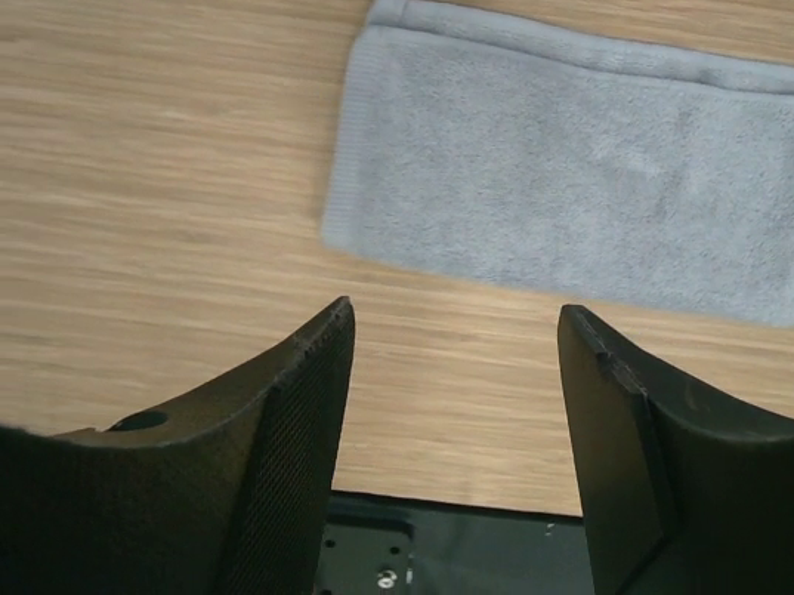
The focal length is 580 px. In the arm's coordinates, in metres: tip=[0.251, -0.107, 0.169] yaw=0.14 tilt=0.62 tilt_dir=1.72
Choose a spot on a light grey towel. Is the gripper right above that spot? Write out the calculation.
Light grey towel: at (518, 151)
Where the gripper would land: (466, 200)
Error right in the picture: about 0.027 m
Error up in the picture: about 0.026 m
Picture right, in the arm's axes = (cos(yaw), sin(yaw)) = (cos(0.14), sin(0.14)) = (0.990, 0.140)
Picture up, in the arm's axes = (-sin(yaw), cos(yaw)) = (-0.140, 0.990)
Move = error right * picture right + error up * picture up = 0.027 * (0.990, 0.140) + 0.026 * (-0.140, 0.990) = (0.023, 0.030) m
Goal = tip + move = (0.251, -0.107) + (0.023, 0.030) = (0.274, -0.077) m
Length of the move = sqrt(0.023^2 + 0.030^2) = 0.038 m
Lined up (within 0.02 m)? 0.038 >= 0.02, so no
